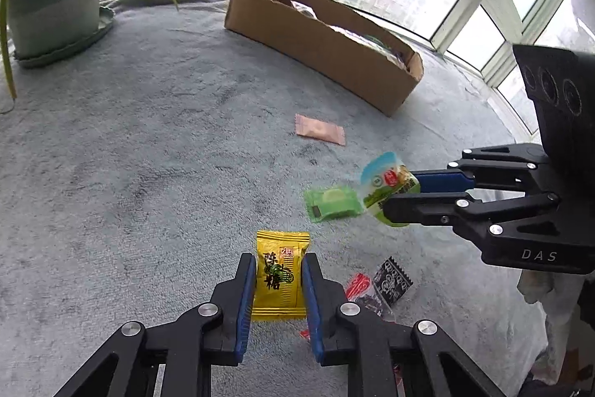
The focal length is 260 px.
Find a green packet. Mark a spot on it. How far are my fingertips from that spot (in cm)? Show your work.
Where the fingertips would meet: pixel (278, 261), depth ≈ 13.1 cm
Green packet: pixel (333, 202), depth ≈ 18.1 cm
Forward = object depth - fingertip depth = 18.1 - 13.1 = 5.0 cm
Right of the fingertips ≈ 3.9 cm
Down from the fingertips ≈ -2.9 cm
Total distance = √(forward² + right² + down²) = √(5.0² + 3.9² + (-2.9)²) = 7.0 cm
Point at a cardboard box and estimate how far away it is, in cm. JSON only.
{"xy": [261, 13], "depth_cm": 24.5}
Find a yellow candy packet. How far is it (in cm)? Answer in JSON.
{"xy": [277, 296], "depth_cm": 11.0}
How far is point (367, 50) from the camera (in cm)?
23.0
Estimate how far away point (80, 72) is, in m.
0.176
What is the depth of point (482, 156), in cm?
14.2
